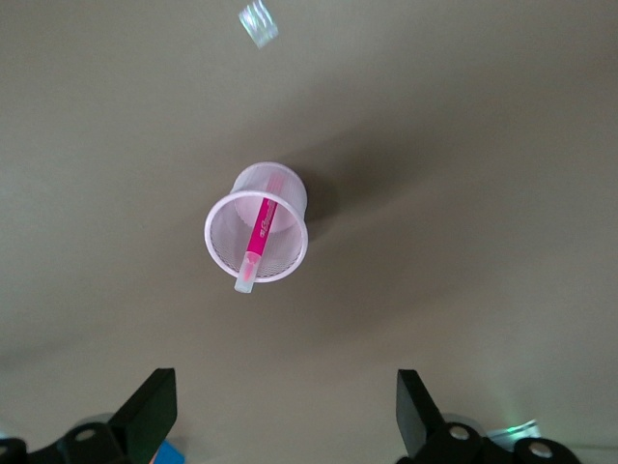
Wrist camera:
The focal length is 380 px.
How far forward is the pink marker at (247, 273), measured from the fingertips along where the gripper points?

Counting only the direction the gripper points, the pink marker at (247, 273) is ahead of the jaw tips by 14.5cm.

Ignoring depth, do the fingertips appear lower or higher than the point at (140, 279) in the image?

In the image, the fingertips appear lower than the point at (140, 279).

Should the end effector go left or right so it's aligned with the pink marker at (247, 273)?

The side of the gripper that the pink marker at (247, 273) is on is the left.

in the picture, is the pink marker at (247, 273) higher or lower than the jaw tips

The pink marker at (247, 273) is higher in the picture.

